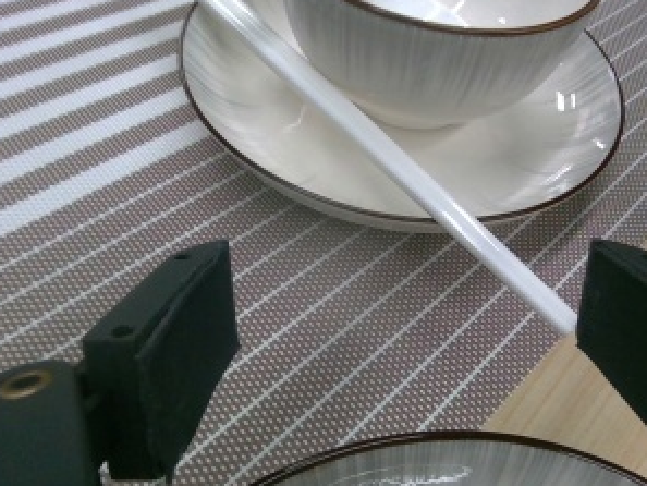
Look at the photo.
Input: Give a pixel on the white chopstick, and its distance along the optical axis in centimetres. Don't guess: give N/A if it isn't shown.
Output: (388, 155), 14.9 cm
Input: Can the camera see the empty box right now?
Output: No
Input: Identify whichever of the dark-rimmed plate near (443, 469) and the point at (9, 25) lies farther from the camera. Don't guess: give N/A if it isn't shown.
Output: point at (9, 25)
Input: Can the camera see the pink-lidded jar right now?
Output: No
